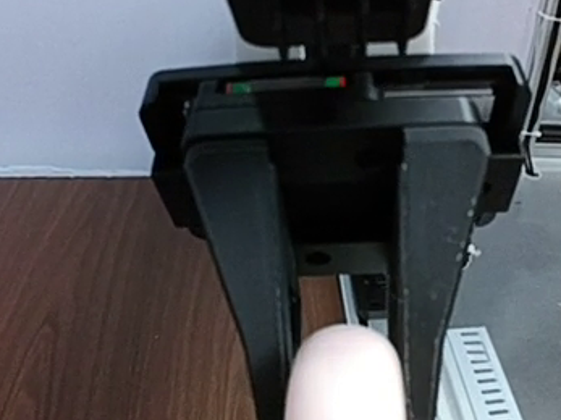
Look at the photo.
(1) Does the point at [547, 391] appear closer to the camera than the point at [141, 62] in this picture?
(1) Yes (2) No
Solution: (1)
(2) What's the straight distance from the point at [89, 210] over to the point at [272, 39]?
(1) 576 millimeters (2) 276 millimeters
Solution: (1)
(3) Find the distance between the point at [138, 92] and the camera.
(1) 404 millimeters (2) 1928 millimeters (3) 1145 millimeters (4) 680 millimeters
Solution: (4)
